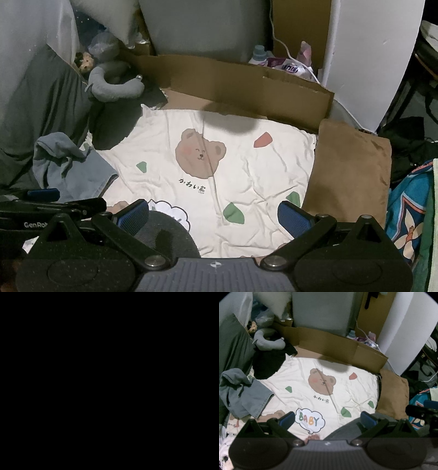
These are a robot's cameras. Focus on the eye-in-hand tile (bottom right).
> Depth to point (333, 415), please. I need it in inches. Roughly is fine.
Around 22 inches.
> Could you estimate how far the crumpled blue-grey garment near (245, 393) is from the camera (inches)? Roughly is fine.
It's about 19 inches away.
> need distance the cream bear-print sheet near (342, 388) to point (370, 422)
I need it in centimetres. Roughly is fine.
About 56 centimetres.
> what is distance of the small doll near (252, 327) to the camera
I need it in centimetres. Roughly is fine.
The small doll near (252, 327) sits about 52 centimetres away.
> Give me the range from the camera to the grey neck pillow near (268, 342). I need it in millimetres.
Close to 586 millimetres.
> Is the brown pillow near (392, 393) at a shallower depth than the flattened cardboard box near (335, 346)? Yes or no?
Yes.
